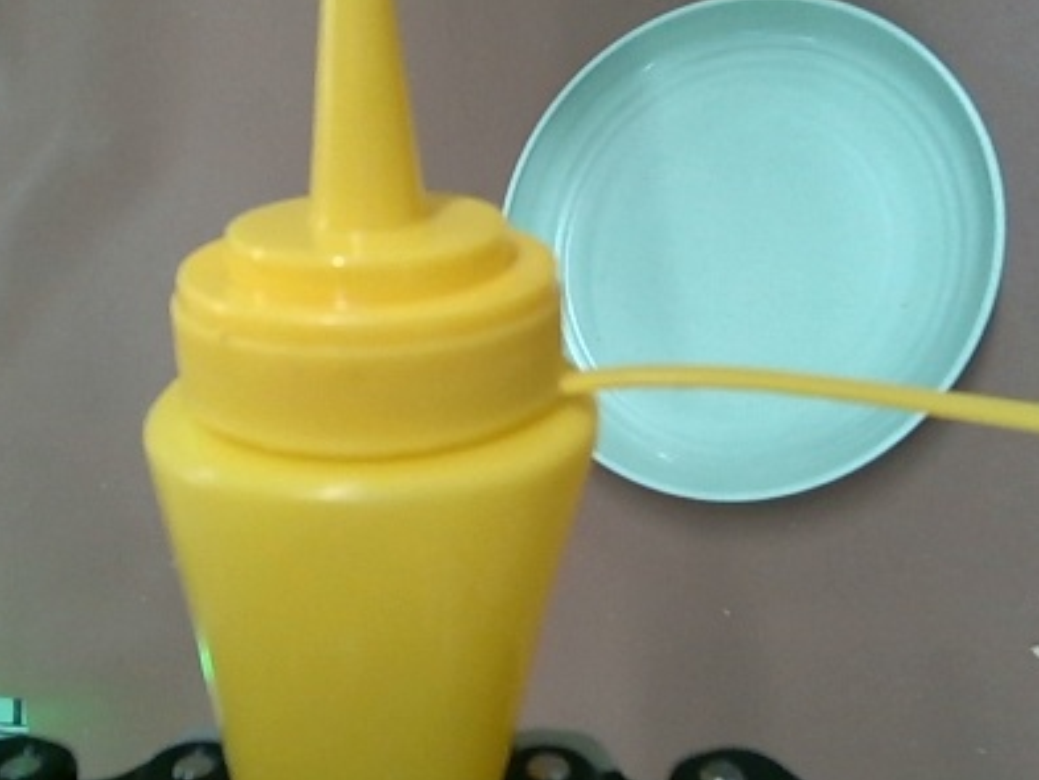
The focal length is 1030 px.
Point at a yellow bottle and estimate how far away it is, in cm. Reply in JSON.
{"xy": [355, 553], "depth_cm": 8.5}
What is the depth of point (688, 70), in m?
0.428
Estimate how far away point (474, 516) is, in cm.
8.7
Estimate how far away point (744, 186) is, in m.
0.415
